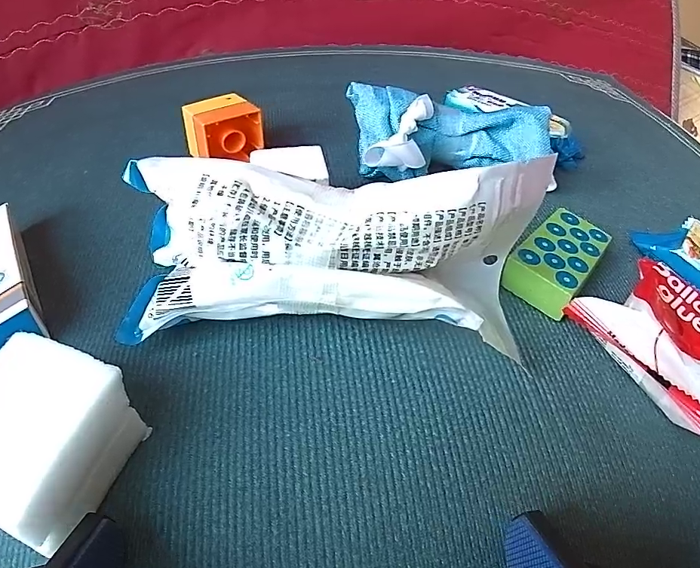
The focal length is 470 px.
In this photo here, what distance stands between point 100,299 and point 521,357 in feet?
0.52

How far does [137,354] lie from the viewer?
14.6 cm

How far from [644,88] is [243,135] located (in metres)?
0.79

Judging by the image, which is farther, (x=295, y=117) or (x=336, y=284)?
(x=295, y=117)

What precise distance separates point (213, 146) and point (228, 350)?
127 millimetres

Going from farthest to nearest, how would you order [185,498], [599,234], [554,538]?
[599,234] → [185,498] → [554,538]

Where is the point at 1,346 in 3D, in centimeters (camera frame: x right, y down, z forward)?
(-12.3, 1.6, 13.2)

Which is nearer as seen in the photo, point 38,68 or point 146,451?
point 146,451

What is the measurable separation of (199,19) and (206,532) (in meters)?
0.57

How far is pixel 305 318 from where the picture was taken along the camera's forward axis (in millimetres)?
161

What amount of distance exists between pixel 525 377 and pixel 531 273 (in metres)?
0.04

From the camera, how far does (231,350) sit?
0.15 metres

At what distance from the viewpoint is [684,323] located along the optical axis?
0.464 ft

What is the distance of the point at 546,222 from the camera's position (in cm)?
19.2

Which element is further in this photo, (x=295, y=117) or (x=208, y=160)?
(x=295, y=117)

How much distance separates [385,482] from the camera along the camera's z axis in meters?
0.12

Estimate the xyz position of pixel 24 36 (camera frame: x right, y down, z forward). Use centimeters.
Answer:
(-37.8, -33.6, 41.3)

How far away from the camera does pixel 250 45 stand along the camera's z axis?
1.710 feet

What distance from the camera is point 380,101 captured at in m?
0.22

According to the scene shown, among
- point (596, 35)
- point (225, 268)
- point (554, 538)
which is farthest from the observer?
point (596, 35)

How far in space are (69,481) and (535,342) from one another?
0.15 meters

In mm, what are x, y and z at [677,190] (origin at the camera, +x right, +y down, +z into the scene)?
(243, -84, 284)

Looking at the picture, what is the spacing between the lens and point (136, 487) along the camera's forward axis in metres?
0.11
